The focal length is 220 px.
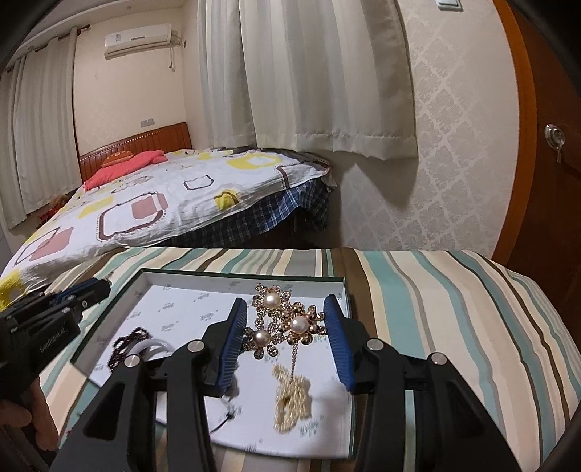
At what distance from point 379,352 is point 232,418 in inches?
6.80

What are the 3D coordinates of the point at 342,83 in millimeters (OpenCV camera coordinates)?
(206, -575, 598)

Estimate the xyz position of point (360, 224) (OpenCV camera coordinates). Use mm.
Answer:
(326, -100, 905)

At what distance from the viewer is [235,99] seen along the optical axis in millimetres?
1033

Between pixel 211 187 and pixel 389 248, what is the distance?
720 mm

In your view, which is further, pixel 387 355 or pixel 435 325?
pixel 435 325

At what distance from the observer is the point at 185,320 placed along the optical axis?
270 millimetres

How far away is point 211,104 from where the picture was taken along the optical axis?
1236 millimetres

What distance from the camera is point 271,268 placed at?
0.349 m

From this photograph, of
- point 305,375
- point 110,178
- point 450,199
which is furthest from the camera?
point 110,178

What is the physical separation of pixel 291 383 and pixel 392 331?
0.134m

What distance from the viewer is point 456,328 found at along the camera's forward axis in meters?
0.207

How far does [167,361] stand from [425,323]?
0.280m

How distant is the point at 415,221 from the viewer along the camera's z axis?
682 millimetres

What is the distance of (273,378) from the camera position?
0.650 feet

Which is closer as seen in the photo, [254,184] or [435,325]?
[435,325]

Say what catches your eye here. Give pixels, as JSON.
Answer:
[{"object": "pearl brooch", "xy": [281, 318]}]

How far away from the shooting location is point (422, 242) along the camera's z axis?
0.685m
